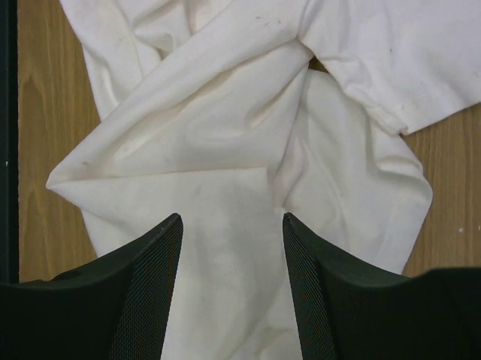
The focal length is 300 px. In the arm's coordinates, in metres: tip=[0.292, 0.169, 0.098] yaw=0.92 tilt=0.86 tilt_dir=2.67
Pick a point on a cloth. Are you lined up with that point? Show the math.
Cloth: pixel (219, 133)
Where the gripper would land if it went straight down: (249, 208)
Offset right in the image ≈ -0.020 m
Offset up in the image ≈ 0.051 m
Image right, in the arm's axes = (cos(yaw), sin(yaw)) = (cos(0.92), sin(0.92)) = (0.606, 0.796)
Image up, in the arm's axes = (-sin(yaw), cos(yaw)) = (-0.796, 0.606)
Move = offset right × image right + offset up × image up = -0.020 × (0.606, 0.796) + 0.051 × (-0.796, 0.606) = (-0.053, 0.015) m
Goal = tip + move = (0.292, 0.169) + (-0.053, 0.015) = (0.239, 0.184) m
Length of the move = √((-0.053)² + 0.015²) = 0.055 m
Lined up (within 0.02 m)? 0.055 ≥ 0.02, so no
